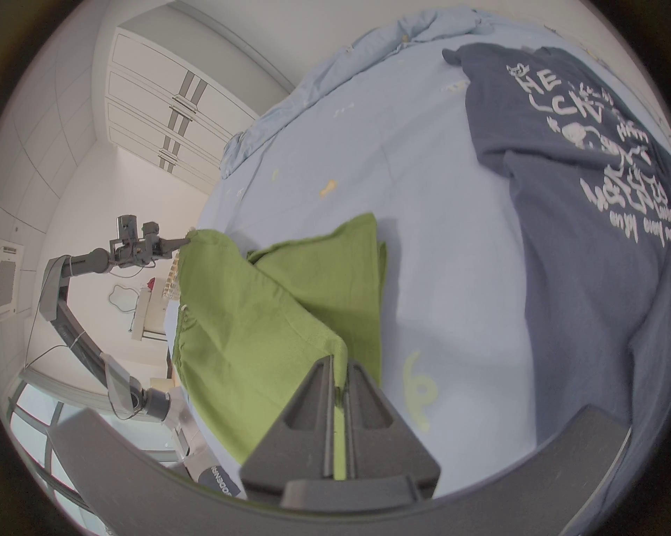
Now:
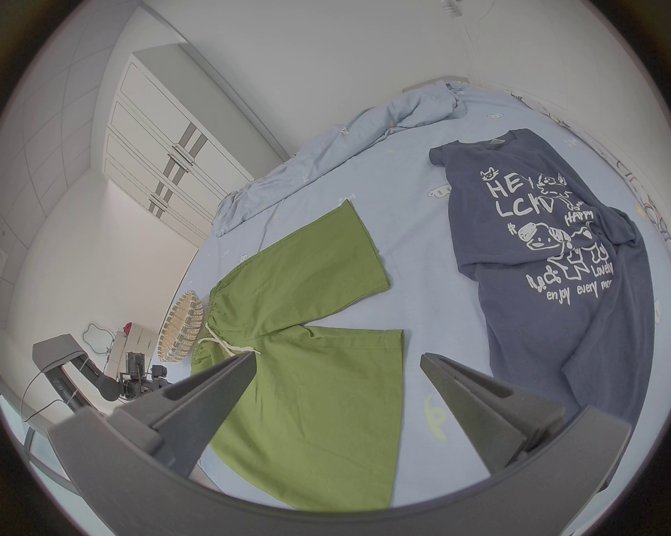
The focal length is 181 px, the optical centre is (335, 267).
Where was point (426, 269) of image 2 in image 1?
[432, 163]
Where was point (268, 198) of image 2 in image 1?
[269, 130]
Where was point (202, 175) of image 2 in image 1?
[207, 121]
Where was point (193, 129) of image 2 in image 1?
[191, 76]
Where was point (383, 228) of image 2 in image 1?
[380, 126]
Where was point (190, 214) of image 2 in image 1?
[200, 164]
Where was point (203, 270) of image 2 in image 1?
[209, 213]
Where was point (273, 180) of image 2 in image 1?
[273, 110]
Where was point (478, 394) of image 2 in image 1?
on the gripper
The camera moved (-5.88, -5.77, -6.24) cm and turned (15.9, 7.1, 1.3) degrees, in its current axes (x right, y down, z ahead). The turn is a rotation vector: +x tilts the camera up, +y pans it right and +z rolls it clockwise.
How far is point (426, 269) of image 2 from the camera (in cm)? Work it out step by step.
In image 1: (432, 163)
Lens distortion: too large to triangulate
Depth ≈ 23.7 cm
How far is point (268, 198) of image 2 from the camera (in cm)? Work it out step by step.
In image 1: (269, 130)
Lens distortion: too large to triangulate
Depth ≈ 73.7 cm
